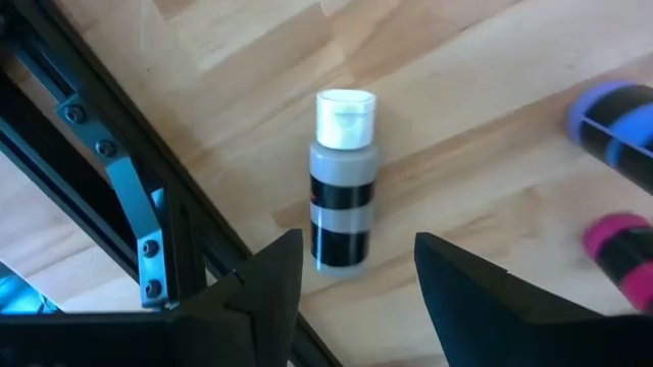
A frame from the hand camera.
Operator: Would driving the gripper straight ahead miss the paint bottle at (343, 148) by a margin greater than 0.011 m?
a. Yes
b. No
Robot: a.
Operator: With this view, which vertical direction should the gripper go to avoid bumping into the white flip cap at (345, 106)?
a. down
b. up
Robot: a.
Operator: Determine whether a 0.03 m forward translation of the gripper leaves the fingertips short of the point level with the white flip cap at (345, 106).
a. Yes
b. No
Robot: a.
